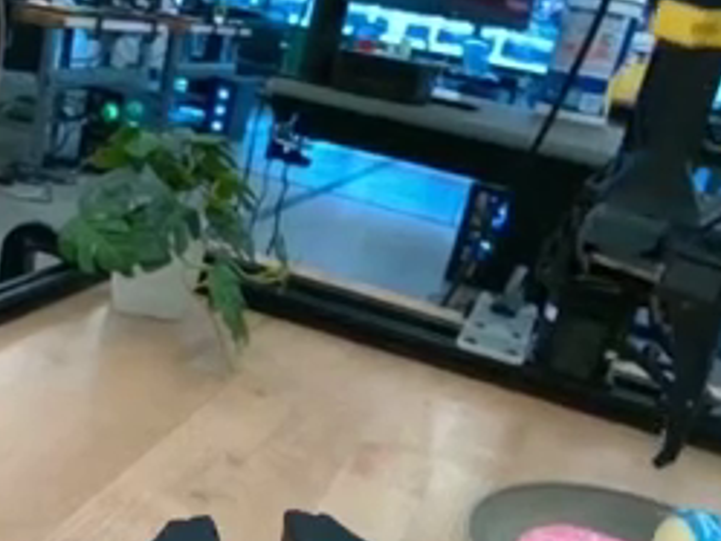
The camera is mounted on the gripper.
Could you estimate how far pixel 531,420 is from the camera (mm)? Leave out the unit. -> 684
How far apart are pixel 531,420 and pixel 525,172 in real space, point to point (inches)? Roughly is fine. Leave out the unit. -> 20
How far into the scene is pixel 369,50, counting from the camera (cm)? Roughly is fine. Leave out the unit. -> 123
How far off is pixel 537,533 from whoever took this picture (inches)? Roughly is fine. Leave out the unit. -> 18
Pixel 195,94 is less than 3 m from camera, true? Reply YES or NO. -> NO
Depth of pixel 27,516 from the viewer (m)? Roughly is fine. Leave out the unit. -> 0.40
